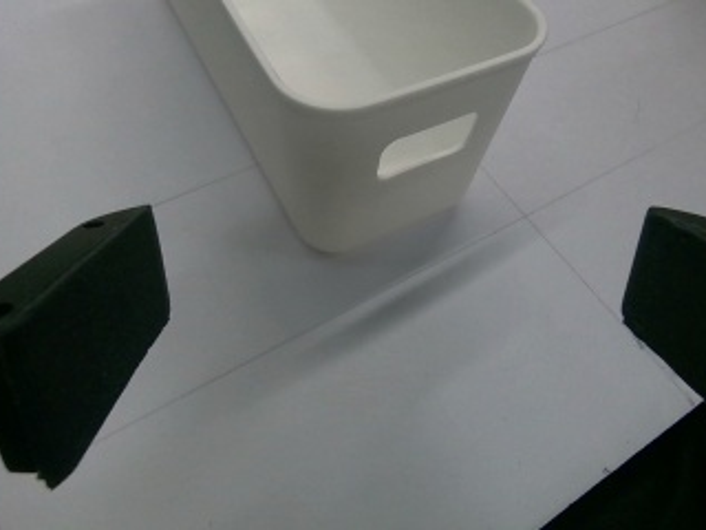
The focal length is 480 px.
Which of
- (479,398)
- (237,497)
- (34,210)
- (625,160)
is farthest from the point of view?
(625,160)

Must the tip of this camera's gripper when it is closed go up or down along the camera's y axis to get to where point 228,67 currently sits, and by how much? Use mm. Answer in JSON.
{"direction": "up", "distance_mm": 79}

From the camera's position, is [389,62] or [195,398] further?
[389,62]

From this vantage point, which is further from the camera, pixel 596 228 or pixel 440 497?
pixel 596 228

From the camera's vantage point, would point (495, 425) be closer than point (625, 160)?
Yes

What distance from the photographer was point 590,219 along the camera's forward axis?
236mm

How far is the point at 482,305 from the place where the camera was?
0.210 m

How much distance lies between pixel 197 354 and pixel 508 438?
0.419ft

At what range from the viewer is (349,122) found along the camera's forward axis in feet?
0.464

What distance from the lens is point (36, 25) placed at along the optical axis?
0.965ft

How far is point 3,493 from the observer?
16.9 cm

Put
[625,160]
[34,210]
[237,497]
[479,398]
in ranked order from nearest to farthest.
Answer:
[237,497], [479,398], [34,210], [625,160]

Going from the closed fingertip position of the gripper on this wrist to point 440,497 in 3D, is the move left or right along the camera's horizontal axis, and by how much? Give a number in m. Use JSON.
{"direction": "right", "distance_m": 0.024}

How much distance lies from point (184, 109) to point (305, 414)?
178 mm

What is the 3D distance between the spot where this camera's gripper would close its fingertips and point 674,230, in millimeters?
55

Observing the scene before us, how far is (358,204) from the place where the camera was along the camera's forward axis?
18.5 centimetres

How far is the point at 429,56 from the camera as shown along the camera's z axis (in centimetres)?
22.9

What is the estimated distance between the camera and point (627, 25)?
1.036 feet

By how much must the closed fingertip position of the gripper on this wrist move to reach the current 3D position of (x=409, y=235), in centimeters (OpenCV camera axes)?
(2.0, -1.0, 12.0)

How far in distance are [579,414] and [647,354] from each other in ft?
0.144

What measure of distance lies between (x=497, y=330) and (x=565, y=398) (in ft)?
0.125

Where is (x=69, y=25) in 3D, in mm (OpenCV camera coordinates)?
(-173, -147, 295)

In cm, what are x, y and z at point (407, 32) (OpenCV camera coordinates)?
(2.7, -11.7, 24.0)

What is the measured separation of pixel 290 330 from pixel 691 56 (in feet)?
1.019

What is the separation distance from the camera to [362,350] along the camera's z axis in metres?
0.199

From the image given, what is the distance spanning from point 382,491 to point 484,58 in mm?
173

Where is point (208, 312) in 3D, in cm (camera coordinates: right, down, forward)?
(-6.1, 2.0, 20.5)
